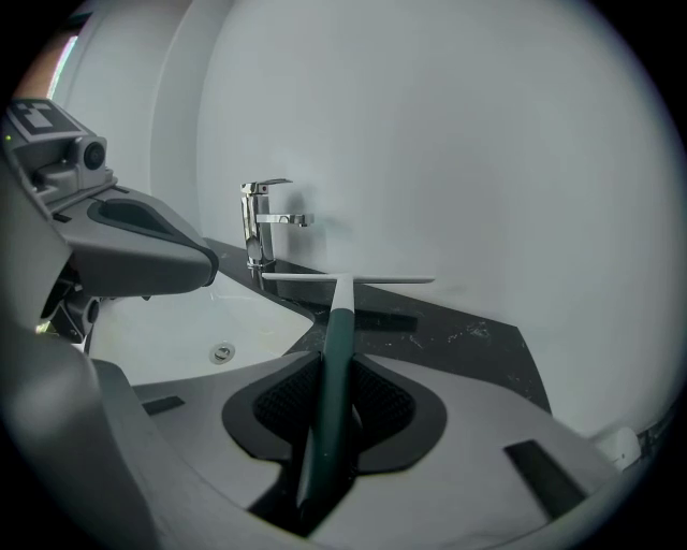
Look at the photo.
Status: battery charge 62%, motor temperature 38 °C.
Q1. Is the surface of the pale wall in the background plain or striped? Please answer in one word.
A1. Plain

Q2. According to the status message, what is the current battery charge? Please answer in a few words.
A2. 62%

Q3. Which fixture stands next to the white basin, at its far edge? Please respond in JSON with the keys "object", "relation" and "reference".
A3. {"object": "chrome tap", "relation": "next to", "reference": "white basin"}

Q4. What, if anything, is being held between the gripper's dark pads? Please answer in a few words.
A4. A squeegee with a dark green handle

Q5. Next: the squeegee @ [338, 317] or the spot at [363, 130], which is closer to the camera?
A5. the squeegee @ [338, 317]

